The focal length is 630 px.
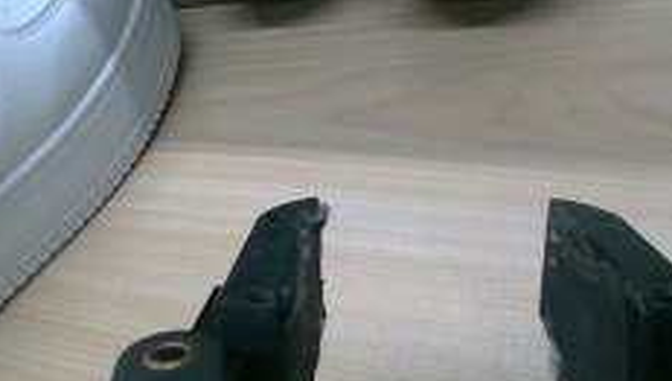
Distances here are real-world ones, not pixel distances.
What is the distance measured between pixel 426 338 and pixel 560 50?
0.362 feet

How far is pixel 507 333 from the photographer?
0.474 ft

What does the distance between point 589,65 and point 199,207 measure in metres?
0.134

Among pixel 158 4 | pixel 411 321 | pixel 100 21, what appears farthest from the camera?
pixel 158 4

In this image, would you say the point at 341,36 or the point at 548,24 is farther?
the point at 341,36

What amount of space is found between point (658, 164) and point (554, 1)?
0.087m

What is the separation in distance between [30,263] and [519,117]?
0.166 meters

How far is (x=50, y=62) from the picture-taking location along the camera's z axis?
222 mm

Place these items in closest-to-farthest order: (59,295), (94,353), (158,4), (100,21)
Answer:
(94,353)
(59,295)
(100,21)
(158,4)

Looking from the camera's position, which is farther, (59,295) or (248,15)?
(248,15)

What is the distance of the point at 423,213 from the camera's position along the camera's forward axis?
17.8 cm

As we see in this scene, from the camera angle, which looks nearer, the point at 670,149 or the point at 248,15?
the point at 670,149

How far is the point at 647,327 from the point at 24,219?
198mm

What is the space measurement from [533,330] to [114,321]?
0.122 metres

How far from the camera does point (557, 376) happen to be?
13.4 centimetres

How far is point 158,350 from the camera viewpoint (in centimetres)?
7.2

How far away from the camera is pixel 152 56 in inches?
10.10

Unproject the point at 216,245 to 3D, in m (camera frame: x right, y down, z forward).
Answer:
(-0.037, 0.017, 0.199)

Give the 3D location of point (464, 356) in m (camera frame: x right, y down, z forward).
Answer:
(0.030, 0.039, 0.145)

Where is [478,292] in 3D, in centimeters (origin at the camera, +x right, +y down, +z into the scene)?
(3.6, 2.5, 15.5)

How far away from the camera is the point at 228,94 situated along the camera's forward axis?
10.03 inches

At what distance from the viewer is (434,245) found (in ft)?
0.555

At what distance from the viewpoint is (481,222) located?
169mm
